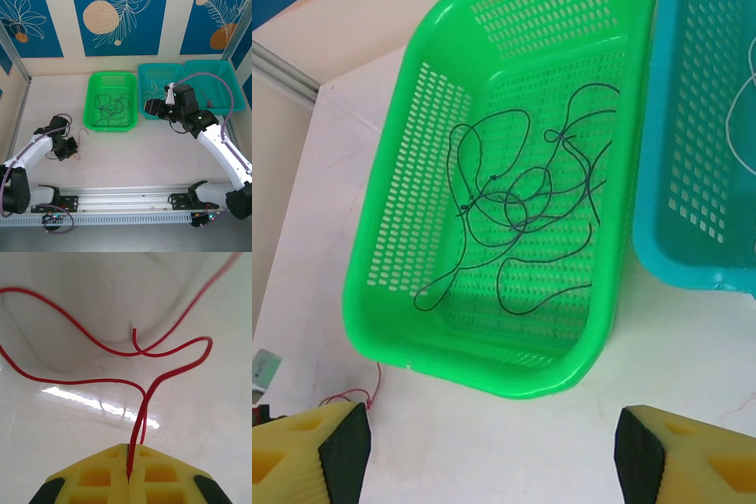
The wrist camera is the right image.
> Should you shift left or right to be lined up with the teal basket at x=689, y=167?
right
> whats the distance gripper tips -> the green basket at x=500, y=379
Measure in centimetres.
20.0 centimetres
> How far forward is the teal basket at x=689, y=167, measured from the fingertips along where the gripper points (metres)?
0.206 metres
